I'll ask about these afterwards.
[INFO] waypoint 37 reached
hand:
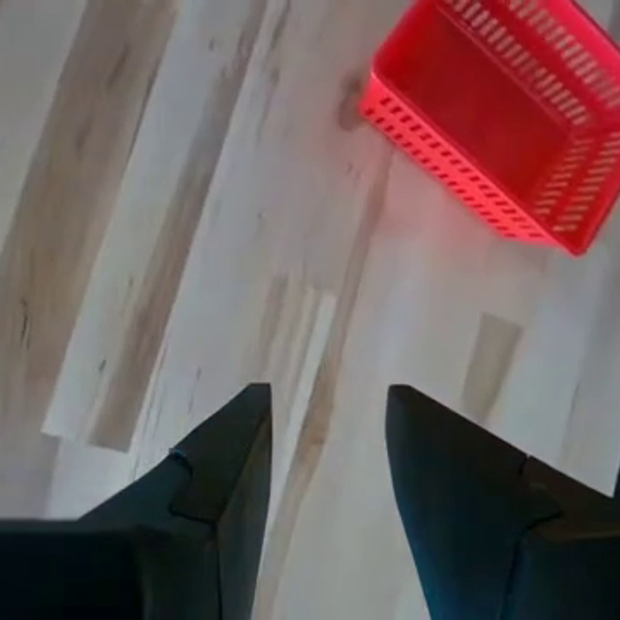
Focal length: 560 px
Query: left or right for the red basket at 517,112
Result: Right, judging by the image.
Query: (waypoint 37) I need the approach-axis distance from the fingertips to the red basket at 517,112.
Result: That'd be 27.9cm.
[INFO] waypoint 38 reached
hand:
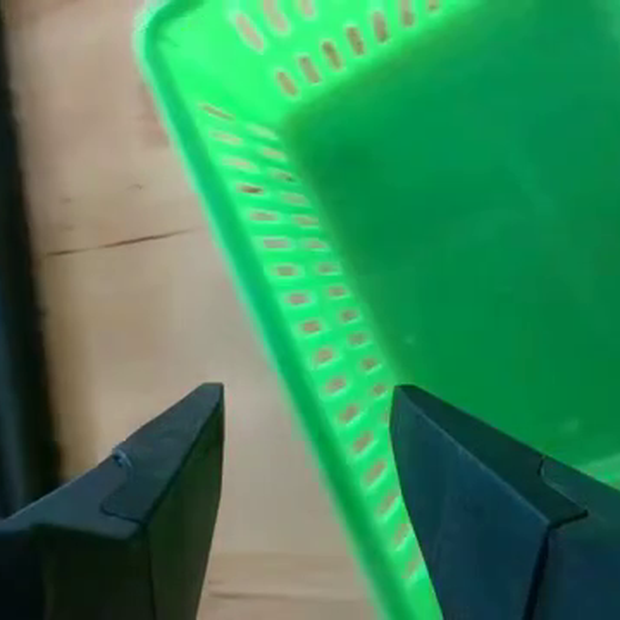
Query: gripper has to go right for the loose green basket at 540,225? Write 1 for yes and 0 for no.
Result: 1
